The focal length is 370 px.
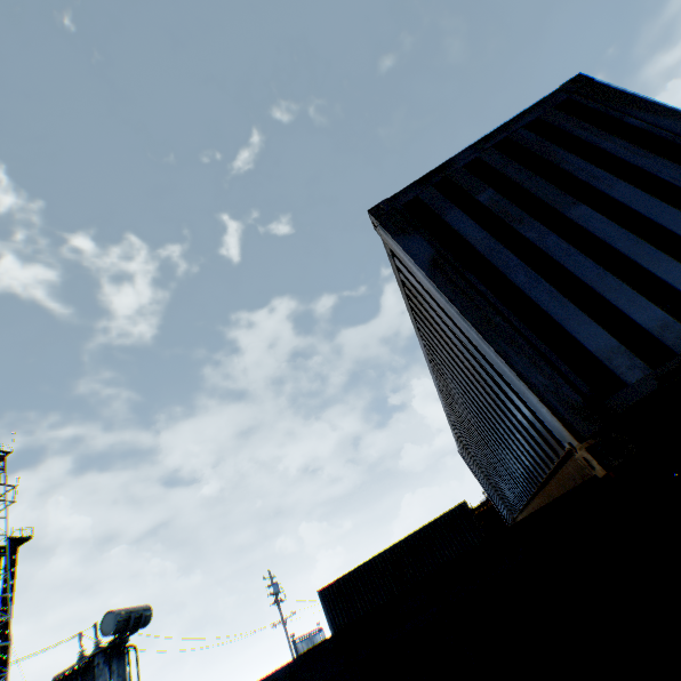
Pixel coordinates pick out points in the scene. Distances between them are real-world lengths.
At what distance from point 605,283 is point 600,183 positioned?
3.37 ft

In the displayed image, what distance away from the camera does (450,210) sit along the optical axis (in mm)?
3450

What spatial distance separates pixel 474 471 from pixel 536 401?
1134cm

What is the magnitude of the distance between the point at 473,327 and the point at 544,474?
6.70ft

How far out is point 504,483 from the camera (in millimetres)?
7199

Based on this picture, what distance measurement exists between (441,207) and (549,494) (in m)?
3.31

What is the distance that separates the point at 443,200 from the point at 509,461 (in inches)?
149

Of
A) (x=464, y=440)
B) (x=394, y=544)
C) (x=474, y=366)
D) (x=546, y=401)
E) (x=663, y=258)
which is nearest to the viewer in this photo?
(x=546, y=401)

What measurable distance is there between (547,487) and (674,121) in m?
3.59

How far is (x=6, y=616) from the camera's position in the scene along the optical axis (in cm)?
3522

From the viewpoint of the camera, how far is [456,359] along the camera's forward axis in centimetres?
439

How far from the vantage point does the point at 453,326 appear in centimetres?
360

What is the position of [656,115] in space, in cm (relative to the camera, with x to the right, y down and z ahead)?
(277, -197, 313)

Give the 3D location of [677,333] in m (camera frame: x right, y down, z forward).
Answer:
(2.17, -0.05, 2.34)

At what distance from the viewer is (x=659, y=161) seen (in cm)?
293

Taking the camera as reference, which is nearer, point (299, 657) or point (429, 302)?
point (299, 657)

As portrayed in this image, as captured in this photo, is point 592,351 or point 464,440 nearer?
point 592,351

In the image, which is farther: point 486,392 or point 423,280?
point 486,392

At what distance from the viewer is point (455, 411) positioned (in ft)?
25.0

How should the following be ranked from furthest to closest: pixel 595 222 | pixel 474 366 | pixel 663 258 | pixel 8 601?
pixel 8 601
pixel 474 366
pixel 595 222
pixel 663 258

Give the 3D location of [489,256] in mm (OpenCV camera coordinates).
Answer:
(1264, -715, 3073)

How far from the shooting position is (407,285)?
4.48 meters

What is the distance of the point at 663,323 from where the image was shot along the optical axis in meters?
2.39
